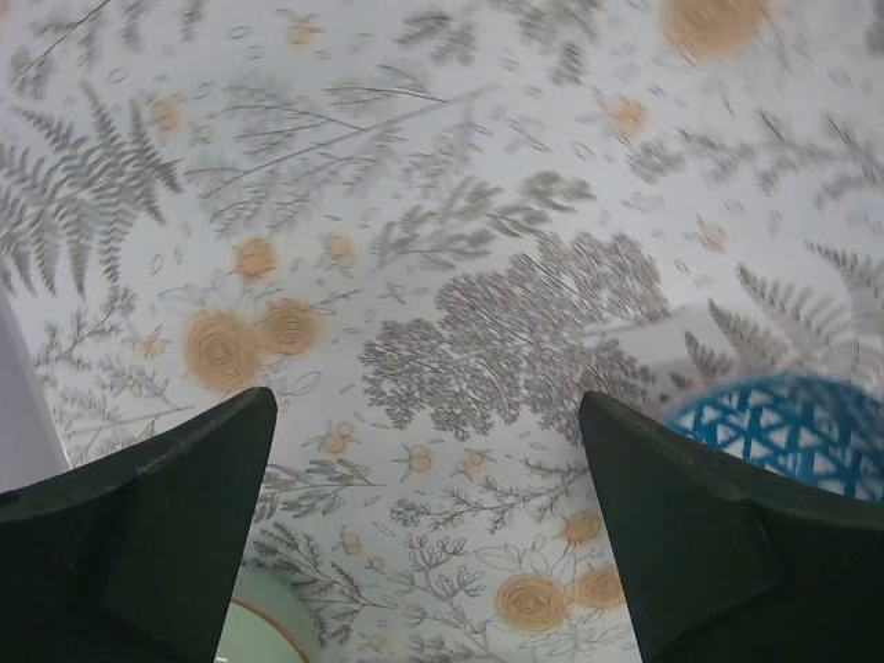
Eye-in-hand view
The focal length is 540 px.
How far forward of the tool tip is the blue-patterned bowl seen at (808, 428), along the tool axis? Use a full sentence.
In the gripper's forward direction, the gap from the tips to the blue-patterned bowl seen at (808, 428) measures 0.034 m.

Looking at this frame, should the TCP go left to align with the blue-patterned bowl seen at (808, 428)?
No

